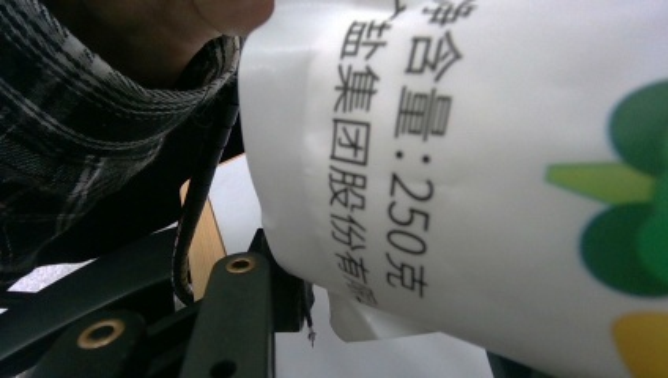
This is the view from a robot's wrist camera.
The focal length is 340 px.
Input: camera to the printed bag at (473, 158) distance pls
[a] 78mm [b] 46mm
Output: b
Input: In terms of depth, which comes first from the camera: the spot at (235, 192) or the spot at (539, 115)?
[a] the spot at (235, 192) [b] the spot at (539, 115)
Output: b
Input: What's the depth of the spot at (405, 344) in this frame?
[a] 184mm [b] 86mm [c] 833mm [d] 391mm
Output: a
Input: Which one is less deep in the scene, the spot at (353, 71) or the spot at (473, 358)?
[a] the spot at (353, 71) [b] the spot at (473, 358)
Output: a
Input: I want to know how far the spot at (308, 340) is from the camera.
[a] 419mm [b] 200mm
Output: b
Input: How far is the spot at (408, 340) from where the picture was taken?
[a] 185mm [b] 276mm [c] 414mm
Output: a
